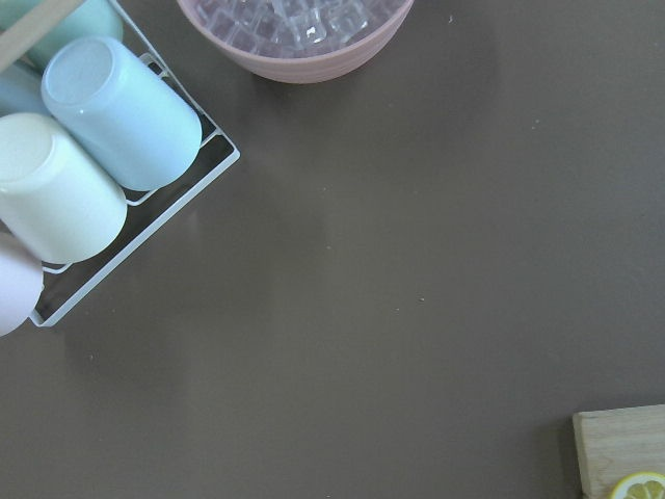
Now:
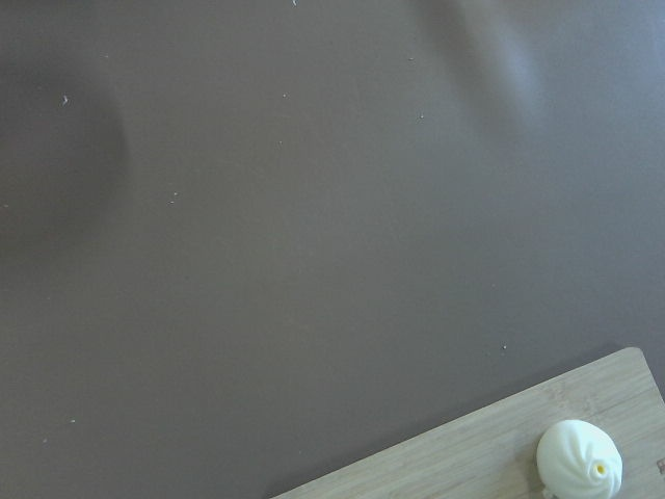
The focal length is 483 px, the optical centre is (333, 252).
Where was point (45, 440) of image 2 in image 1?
[398, 306]
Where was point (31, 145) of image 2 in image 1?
[419, 55]
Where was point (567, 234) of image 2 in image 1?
out of view
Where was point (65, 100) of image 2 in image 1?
[452, 19]
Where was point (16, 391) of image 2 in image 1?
[380, 260]
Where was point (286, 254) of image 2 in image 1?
[634, 196]
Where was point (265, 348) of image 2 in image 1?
[600, 278]
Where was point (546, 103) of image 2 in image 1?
out of view
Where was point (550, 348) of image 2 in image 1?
out of view
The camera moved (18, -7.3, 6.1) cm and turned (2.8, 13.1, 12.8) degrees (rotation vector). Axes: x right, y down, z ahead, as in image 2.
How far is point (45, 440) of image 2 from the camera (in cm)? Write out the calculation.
Same point in image 1: (398, 306)
Lens distortion: small
Without the rotation = (398, 306) rotated by (-2.8, -13.1, -12.8) degrees = (301, 326)
Parallax in x = 301 - 45 = 256 px
Pixels from centre = 301 - 333 = -32 px
Depth = (focal length * move right - pixels from centre * move ahead) / parallax = (483 * 18 - (-32) * 6.1) / 256 = (8694 - (-195.2)) / 256 = 8889.2 / 256 = 34.7 cm
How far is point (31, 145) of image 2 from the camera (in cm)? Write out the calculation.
Same point in image 1: (419, 55)
Lens distortion: small
Without the rotation = (419, 55) rotated by (-2.8, -13.1, -12.8) degrees = (266, 81)
Parallax in x = 266 - 31 = 235 px
Pixels from centre = 266 - 333 = -67 px
Depth = (focal length * move right - pixels from centre * move ahead) / parallax = (483 * 18 - (-67) * 6.1) / 235 = (8694 - (-408.7)) / 235 = 9102.7 / 235 = 38.7 cm
